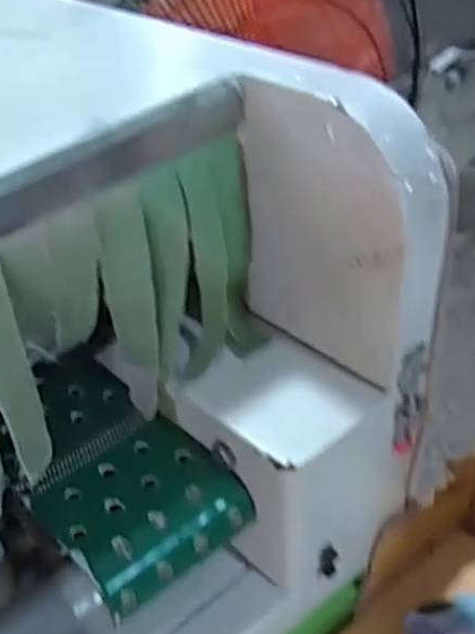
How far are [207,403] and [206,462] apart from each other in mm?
50

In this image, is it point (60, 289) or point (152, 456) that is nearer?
point (60, 289)

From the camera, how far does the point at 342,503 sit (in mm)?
565

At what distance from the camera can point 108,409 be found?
622 millimetres

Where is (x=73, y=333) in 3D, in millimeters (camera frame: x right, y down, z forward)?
(-129, 14, 556)

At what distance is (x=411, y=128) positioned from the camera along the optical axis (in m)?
0.460

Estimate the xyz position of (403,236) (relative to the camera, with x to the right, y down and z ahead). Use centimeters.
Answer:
(10.1, -4.7, 46.5)

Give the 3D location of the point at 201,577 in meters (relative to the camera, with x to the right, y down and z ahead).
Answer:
(-0.031, 0.229, 0.599)

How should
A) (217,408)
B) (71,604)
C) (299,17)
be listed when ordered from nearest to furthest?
(71,604), (217,408), (299,17)

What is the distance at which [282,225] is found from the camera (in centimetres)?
56.3

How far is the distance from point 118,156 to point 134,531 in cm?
26.5

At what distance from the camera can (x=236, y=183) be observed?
54.6 cm

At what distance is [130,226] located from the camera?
1.629 feet

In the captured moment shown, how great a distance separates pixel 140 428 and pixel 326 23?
0.663 meters

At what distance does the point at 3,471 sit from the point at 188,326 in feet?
0.649

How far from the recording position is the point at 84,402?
0.630 metres

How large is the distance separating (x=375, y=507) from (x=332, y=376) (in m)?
0.141

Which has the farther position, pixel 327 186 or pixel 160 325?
pixel 160 325

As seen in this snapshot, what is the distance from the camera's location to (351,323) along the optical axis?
54.1 centimetres

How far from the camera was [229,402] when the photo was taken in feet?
1.776

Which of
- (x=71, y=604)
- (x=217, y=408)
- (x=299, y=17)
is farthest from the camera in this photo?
(x=299, y=17)

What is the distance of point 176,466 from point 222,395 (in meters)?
0.069

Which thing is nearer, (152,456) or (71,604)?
(71,604)
